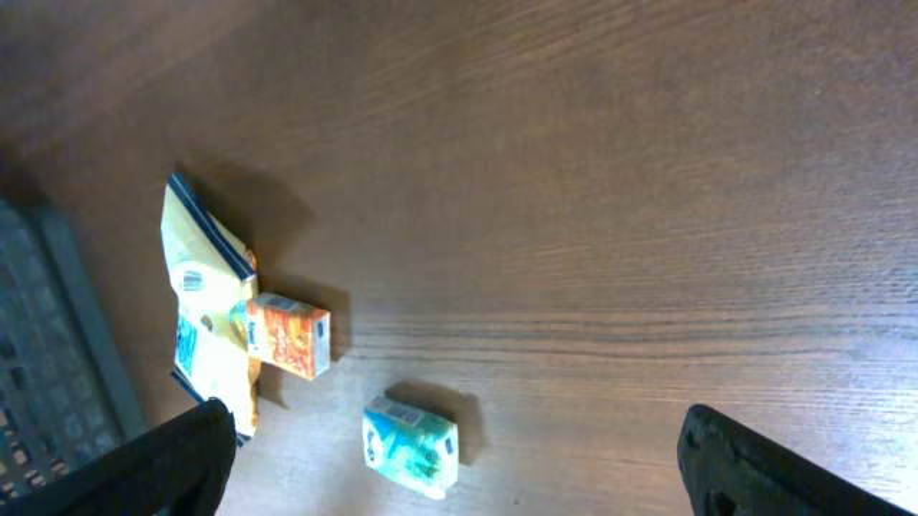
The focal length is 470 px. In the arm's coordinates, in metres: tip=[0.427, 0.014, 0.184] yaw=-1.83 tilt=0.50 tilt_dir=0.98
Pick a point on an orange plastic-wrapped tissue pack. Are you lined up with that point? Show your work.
Orange plastic-wrapped tissue pack: at (289, 324)
Spot straight below the gripper: (615, 238)
Error right in the image ≈ -0.237 m
Error up in the image ≈ -0.093 m
Image right, in the arm's axes = (cos(yaw), sin(yaw)) = (cos(-1.83), sin(-1.83)) = (-0.256, -0.967)
Image up, in the arm's axes = (-sin(yaw), cos(yaw)) = (0.967, -0.256)
Move = error right × image right + error up × image up = -0.237 × (-0.256, -0.967) + (-0.093) × (0.967, -0.256) = (-0.029, 0.253) m
Target = tip + move = (0.427, 0.014) + (-0.029, 0.253) = (0.398, 0.267) m
Length of the move = √((-0.029)² + 0.253²) = 0.255 m
Lined up (within 0.02 m)? 0.255 ≥ 0.02, so no
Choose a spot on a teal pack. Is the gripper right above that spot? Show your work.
Teal pack: at (409, 436)
Spot straight below the gripper: (615, 238)
Error right in the image ≈ -0.124 m
Error up in the image ≈ -0.156 m
Image right, in the arm's axes = (cos(yaw), sin(yaw)) = (cos(-1.83), sin(-1.83)) = (-0.256, -0.967)
Image up, in the arm's axes = (-sin(yaw), cos(yaw)) = (0.967, -0.256)
Move = error right × image right + error up × image up = -0.124 × (-0.256, -0.967) + (-0.156) × (0.967, -0.256) = (-0.119, 0.160) m
Target = tip + move = (0.427, 0.014) + (-0.119, 0.160) = (0.308, 0.174) m
Length of the move = √((-0.119)² + 0.160²) = 0.199 m
Lined up (within 0.02 m)? 0.199 ≥ 0.02, so no
